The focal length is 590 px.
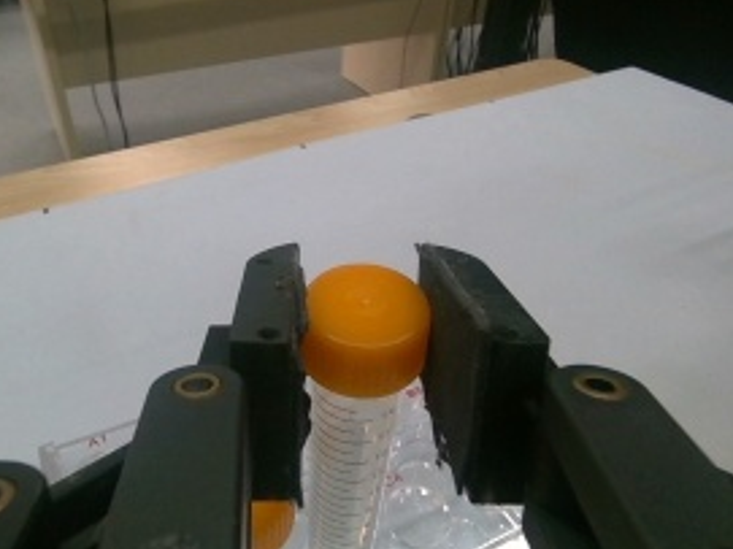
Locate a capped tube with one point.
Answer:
[355,355]

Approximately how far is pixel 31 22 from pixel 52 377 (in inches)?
57.23

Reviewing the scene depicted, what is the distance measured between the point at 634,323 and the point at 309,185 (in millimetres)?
226

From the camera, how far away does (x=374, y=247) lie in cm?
37.3

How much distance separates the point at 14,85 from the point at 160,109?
75.2cm

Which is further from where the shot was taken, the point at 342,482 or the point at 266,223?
the point at 266,223

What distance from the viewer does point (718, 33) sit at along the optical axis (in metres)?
1.179

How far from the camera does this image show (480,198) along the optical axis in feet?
1.400

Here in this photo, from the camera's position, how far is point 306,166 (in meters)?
0.447

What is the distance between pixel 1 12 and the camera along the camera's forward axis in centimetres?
309.3

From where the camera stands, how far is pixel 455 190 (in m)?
0.433

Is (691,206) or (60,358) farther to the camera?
(691,206)

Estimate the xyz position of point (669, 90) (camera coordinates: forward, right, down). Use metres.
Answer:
(0.615, 0.295, -0.180)

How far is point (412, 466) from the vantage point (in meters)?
0.243

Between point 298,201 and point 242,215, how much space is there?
4.2cm

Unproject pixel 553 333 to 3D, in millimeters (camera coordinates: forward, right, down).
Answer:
(324, 98, 32)

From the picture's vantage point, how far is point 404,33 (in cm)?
178.3

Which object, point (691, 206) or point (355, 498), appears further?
point (691, 206)
